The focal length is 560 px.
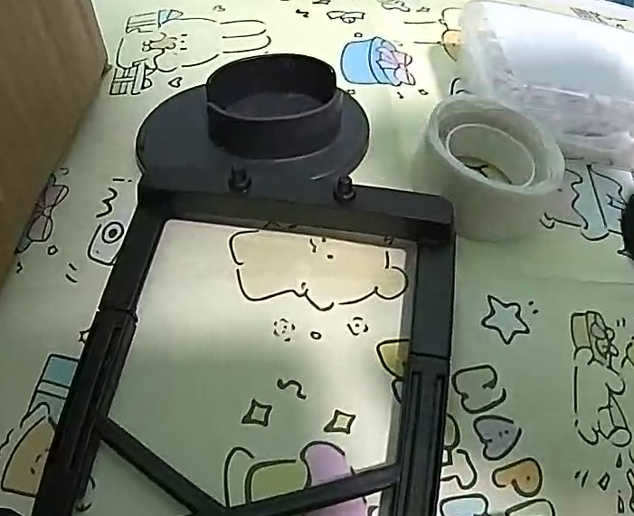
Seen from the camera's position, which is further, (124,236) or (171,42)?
(171,42)

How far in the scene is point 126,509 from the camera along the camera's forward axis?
11.1 cm

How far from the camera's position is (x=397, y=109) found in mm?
195

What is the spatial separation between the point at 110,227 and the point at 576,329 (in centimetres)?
14.1

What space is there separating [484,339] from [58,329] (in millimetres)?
115

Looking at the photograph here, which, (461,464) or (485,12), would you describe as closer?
(461,464)

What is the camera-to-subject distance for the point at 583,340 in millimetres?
149

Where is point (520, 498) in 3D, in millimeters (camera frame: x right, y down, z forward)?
(51, 56, 120)

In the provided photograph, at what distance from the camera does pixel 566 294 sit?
157 millimetres

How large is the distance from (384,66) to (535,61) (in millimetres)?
65

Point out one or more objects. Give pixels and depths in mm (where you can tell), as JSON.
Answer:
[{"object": "tape roll", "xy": [495, 162], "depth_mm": 174}, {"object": "round black collar", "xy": [260, 121], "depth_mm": 159}, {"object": "clear plastic box", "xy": [576, 93]}]

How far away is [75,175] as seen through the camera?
0.550ft

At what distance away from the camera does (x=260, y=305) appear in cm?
14.5

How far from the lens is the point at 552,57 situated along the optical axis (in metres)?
0.165

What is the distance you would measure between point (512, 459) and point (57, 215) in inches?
5.77

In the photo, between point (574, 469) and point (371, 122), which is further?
point (371, 122)

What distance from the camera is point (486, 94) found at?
174 mm

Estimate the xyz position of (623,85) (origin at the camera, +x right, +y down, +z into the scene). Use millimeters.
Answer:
(104, -61, 162)
